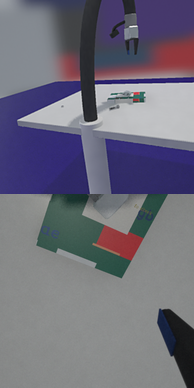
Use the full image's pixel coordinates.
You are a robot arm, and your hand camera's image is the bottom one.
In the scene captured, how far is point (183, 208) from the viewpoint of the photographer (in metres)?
0.31

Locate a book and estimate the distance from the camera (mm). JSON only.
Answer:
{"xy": [96, 233], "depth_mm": 303}

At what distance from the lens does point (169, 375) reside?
0.48m

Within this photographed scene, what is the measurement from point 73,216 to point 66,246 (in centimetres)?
4.0

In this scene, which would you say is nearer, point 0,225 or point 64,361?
point 0,225

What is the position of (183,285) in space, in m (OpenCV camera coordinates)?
(0.140, -0.010, 0.373)

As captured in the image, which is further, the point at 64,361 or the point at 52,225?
the point at 64,361

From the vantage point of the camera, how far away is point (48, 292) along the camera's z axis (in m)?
0.37

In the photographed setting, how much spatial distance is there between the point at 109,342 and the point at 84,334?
0.05 m

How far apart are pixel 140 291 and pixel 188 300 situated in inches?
3.42

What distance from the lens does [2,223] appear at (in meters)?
0.31

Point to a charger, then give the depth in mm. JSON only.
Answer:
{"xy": [108, 203], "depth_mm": 262}

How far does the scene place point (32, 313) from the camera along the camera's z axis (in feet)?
1.28

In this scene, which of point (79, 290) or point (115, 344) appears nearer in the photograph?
point (79, 290)

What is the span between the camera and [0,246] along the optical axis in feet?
1.07

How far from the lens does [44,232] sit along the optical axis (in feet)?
0.98

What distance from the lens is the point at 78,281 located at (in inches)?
14.26

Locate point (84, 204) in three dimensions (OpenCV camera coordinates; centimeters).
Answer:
(-1.5, -10.7, 28.4)

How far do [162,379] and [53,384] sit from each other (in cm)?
23.1
